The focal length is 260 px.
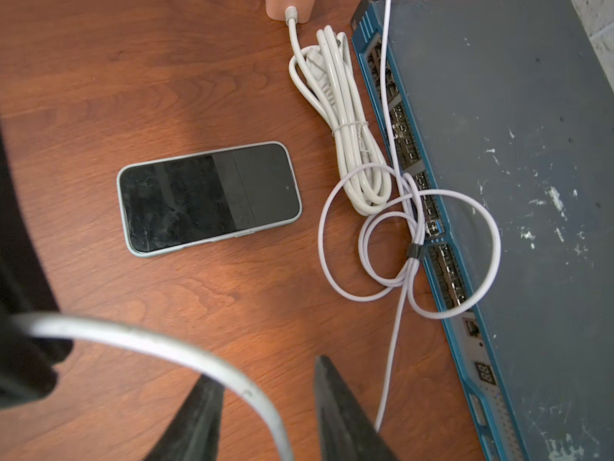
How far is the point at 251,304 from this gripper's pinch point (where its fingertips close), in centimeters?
13.0

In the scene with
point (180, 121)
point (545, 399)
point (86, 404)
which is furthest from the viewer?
point (545, 399)

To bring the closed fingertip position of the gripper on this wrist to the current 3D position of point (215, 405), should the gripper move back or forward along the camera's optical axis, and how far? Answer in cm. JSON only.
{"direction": "back", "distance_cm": 1.8}

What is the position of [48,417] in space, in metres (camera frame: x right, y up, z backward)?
(-0.182, -0.123, -0.159)

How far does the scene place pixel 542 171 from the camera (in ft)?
0.98

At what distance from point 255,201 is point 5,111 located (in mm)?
215

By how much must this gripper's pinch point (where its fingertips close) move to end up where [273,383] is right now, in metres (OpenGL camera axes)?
(-0.016, -0.069, -0.120)

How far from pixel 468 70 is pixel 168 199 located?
12.70 inches

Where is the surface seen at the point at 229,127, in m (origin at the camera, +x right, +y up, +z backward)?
(-0.076, 0.092, -0.239)

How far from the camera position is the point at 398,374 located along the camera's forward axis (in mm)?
254

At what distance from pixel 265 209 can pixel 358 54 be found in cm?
20.6

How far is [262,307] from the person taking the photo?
0.22 meters

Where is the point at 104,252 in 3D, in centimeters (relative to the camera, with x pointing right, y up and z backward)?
(-16.3, -1.6, -18.7)

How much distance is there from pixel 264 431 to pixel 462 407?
7.52 inches

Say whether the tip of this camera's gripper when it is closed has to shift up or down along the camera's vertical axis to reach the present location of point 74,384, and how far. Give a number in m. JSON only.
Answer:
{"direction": "down", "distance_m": 0.056}

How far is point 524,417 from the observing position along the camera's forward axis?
0.23 meters

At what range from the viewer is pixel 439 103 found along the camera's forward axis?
10.66 inches

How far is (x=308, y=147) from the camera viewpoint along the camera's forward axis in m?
0.26

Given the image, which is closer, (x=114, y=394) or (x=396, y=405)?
(x=114, y=394)

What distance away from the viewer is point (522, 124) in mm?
302

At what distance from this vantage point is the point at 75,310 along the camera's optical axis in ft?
0.57

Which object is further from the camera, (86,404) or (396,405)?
(396,405)

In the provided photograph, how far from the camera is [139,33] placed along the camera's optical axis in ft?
0.74

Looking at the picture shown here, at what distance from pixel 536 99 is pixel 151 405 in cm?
46.5

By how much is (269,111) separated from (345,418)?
0.25 metres

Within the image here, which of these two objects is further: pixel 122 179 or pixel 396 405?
pixel 396 405

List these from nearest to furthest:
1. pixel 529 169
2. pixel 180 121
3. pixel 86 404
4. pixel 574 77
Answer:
pixel 86 404 < pixel 180 121 < pixel 529 169 < pixel 574 77
